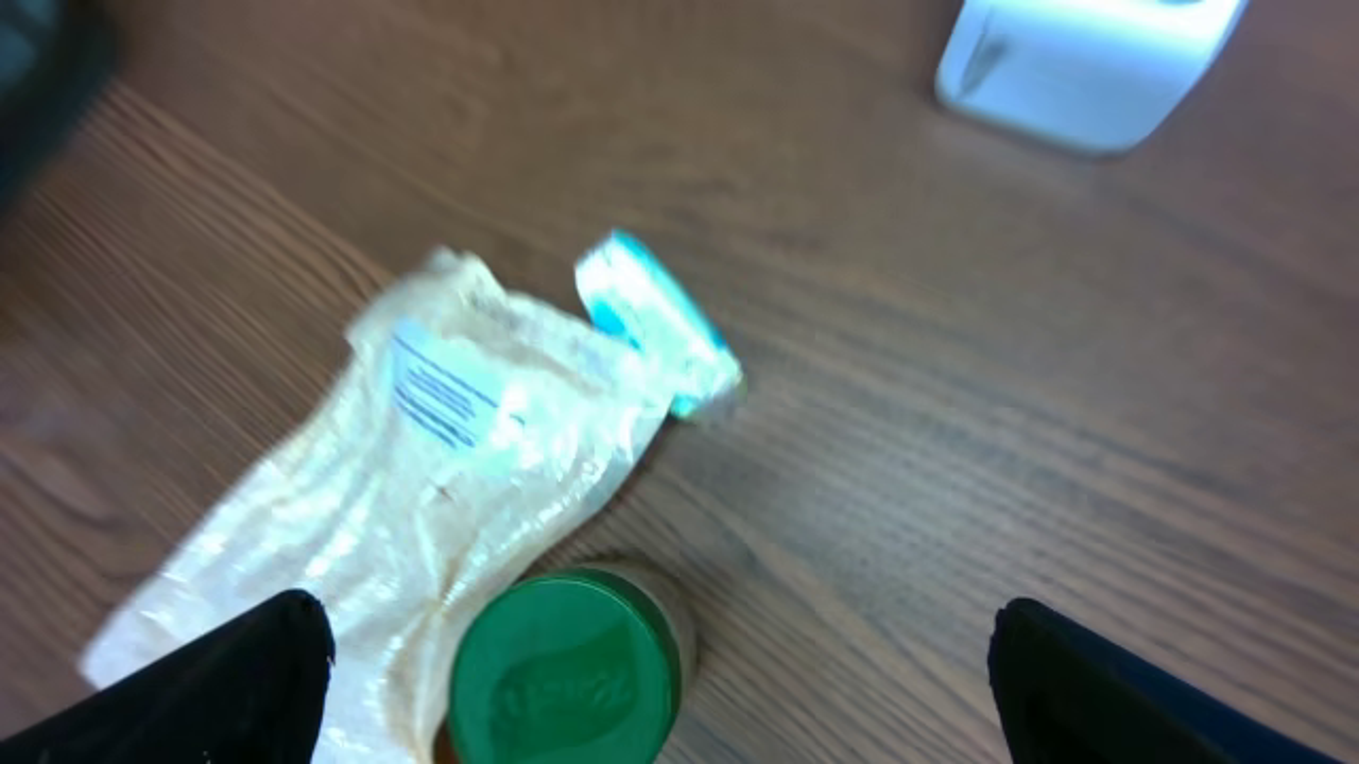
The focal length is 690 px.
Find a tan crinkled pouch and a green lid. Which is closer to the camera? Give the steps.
Tan crinkled pouch: pixel (470, 444), depth ~ 25.6 cm
Green lid: pixel (563, 692), depth ~ 19.4 cm
Depths: 19.4 < 25.6
Closer: green lid
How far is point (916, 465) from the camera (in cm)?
27.6
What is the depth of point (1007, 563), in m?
0.265
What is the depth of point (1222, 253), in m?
0.280
